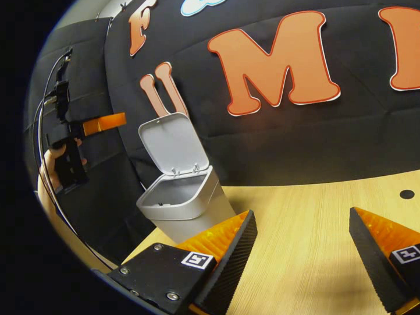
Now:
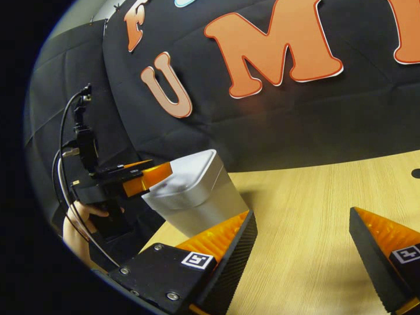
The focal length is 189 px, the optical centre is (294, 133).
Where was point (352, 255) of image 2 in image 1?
[341, 267]
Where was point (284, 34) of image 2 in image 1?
[286, 55]
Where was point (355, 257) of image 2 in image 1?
[344, 269]
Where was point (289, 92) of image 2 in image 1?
[287, 113]
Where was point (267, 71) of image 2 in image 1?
[267, 92]
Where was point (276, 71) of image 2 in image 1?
[275, 93]
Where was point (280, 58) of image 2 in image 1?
[280, 80]
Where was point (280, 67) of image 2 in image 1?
[279, 89]
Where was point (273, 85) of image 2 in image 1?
[271, 105]
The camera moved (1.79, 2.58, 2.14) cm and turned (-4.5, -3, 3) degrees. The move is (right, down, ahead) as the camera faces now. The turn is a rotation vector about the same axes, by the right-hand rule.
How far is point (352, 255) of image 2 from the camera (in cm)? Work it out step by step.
Same point in image 1: (341, 267)
Lens distortion: too large to triangulate
Depth by eye ≈ 41.0 cm
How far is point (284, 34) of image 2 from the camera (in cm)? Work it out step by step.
Same point in image 1: (286, 55)
Lens distortion: too large to triangulate
Depth by eye ≈ 48.2 cm
